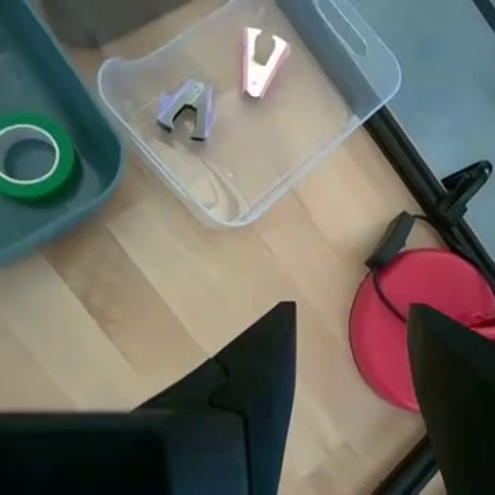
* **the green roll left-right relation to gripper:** left
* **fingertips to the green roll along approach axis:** 22.3 centimeters
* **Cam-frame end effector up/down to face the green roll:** up
